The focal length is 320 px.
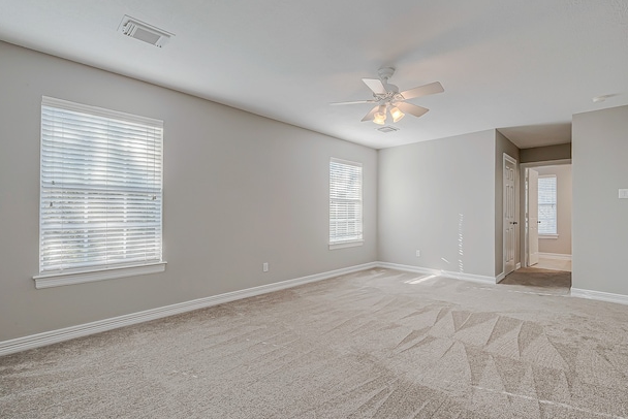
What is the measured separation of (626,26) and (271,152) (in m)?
3.81

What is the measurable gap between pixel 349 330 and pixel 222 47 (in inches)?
113

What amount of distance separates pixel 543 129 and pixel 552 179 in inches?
166

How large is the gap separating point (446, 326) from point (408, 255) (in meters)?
3.19

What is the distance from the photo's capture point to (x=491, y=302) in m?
4.20

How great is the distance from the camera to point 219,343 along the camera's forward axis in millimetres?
2878

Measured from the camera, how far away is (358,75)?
3.26m

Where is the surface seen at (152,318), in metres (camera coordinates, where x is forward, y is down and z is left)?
(3.46, 1.19, 1.77)

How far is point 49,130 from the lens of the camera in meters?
2.85

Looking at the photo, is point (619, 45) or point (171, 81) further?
point (171, 81)

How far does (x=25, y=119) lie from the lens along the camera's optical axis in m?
2.72

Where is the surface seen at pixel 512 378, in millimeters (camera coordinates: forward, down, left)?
(2304, 1203, -1414)

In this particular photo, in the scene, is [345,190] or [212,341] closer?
[212,341]

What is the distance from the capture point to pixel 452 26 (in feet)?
7.87

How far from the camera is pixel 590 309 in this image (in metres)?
3.95

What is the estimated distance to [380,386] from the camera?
2.19 meters

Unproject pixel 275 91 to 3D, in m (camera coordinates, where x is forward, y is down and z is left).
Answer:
(3.69, -1.37, 0.45)

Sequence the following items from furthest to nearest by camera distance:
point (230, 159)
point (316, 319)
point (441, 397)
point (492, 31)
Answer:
point (230, 159) → point (316, 319) → point (492, 31) → point (441, 397)

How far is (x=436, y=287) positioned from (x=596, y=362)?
251 centimetres

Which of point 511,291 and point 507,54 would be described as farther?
point 511,291

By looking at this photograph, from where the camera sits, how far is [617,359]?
2620 mm

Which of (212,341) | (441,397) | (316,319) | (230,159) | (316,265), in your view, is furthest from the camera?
(316,265)

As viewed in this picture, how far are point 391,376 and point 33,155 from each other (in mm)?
3490
